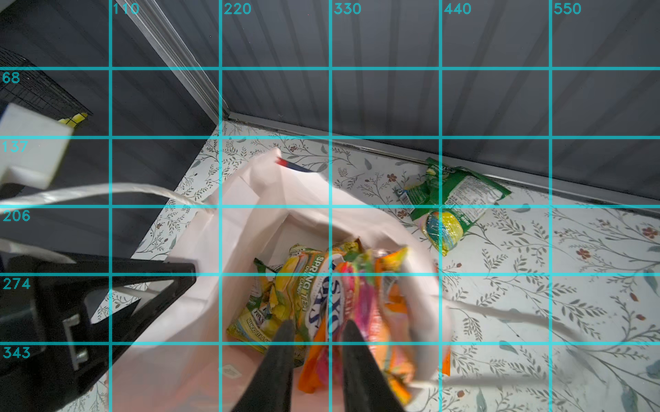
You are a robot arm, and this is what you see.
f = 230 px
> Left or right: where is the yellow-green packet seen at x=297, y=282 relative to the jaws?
left
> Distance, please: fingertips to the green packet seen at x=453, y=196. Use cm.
35.3
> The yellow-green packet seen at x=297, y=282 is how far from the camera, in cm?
30.4
